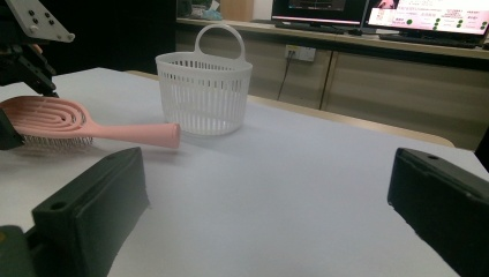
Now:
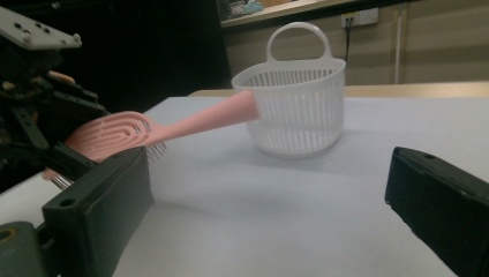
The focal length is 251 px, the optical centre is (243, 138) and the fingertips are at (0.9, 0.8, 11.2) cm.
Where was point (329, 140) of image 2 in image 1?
[227, 127]
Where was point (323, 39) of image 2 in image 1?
[241, 44]
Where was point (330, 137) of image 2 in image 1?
[228, 126]
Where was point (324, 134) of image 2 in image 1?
[223, 121]
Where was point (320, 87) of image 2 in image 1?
[224, 77]
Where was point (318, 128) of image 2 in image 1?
[219, 115]
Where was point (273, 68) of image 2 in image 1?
[198, 59]
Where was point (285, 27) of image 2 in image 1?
[214, 25]
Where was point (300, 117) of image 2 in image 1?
[205, 100]
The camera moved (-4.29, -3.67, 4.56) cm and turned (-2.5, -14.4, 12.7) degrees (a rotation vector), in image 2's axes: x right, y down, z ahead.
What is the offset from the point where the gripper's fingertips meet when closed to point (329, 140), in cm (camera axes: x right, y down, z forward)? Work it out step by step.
Same point in image 1: (227, 127)
Lens distortion: small
With the camera's turn undone = (227, 127) rotated by (2.5, 14.4, -12.7) degrees = (287, 113)
Shift in x = 287 − 329 = -42 px
Pixels from centre = 287 − 243 = 44 px
Depth = (focal length × move right − pixels from centre × move ahead) ÷ shift = (251 × (-4.29) − 44 × 4.56) ÷ (-42) = (-1076.79 − 200.64) ÷ (-42) = -1277.43 ÷ (-42) = 30.4 cm
Right of the camera = (x − centre x) × depth ÷ focal length = (329 − 243) × 30.4 ÷ 251 = 10.4 cm
Down from the camera = (y − centre y) × depth ÷ focal length = (140 − 138) × 30.4 ÷ 251 = 0.2 cm
Offset = (right, down, depth) − fingertips = (10.4, 0.2, 30.4) − (0.9, 0.8, 11.2) = (9.5, -0.6, 19.2) cm
Between the fingers? no
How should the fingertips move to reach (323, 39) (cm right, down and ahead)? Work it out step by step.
Same point in image 1: (241, 44)
Lens distortion: small
With the camera's turn undone = (241, 44) rotated by (2.5, 14.4, -12.7) degrees = (282, 25)
Shift in x = 282 − 323 = -41 px
Pixels from centre = 282 − 243 = 39 px
Depth = (focal length × move right − pixels from centre × move ahead) ÷ shift = (251 × (-4.29) − 39 × 4.56) ÷ (-41) = (-1076.79 − 177.84) ÷ (-41) = -1254.63 ÷ (-41) = 30.6 cm
Right of the camera = (x − centre x) × depth ÷ focal length = (323 − 243) × 30.6 ÷ 251 = 9.8 cm
Down from the camera = (y − centre y) × depth ÷ focal length = (39 − 138) × 30.6 ÷ 251 = -12.1 cm
Offset = (right, down, depth) − fingertips = (9.8, -12.1, 30.6) − (0.9, 0.8, 11.2) = (8.9, -12.9, 19.4) cm
Between the fingers? no
